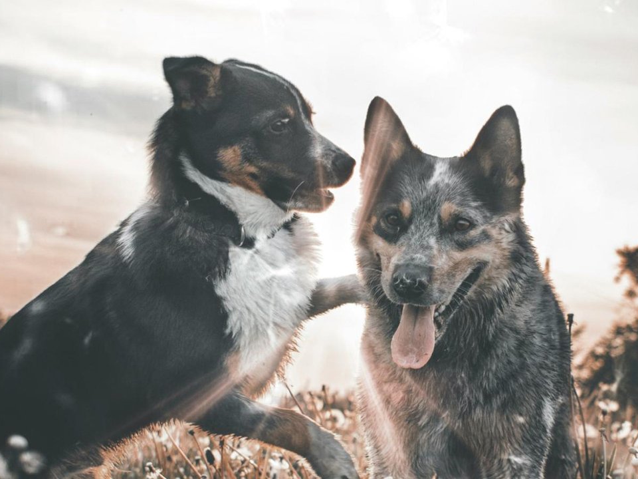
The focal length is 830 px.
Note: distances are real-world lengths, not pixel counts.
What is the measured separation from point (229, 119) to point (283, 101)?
341 mm

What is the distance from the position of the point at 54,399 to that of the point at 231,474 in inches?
40.9

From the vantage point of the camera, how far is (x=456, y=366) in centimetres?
430

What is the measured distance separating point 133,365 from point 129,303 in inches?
13.3

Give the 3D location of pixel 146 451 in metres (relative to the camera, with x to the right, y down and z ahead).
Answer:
(-1.30, 1.59, 6.28)

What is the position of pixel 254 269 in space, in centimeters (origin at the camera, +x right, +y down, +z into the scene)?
(-36, 17, 464)

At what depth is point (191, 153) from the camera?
15.3 ft

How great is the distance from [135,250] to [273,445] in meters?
1.34

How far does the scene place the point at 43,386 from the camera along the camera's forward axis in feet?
14.8

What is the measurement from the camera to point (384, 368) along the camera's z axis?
14.3ft

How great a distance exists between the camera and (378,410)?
14.1ft

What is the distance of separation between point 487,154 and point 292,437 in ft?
5.86

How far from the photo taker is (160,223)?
4675mm

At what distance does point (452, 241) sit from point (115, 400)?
1991 mm

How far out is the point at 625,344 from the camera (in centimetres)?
1012

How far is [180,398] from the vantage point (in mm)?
4424

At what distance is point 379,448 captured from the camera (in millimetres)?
4239

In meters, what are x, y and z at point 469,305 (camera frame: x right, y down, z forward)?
(0.79, 0.35, 4.35)
